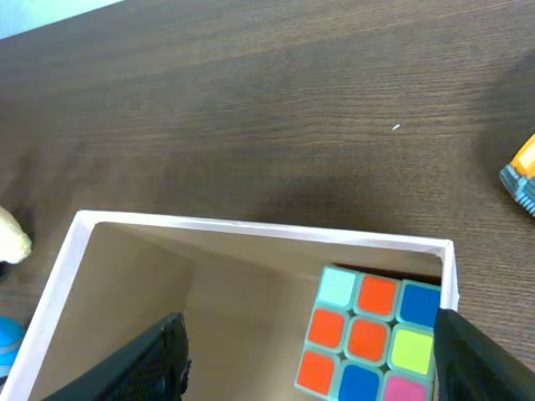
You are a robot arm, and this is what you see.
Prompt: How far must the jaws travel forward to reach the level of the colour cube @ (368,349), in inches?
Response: 1.6 in in the pointing direction.

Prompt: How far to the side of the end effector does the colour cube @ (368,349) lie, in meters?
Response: For the colour cube @ (368,349): 0.029 m right.

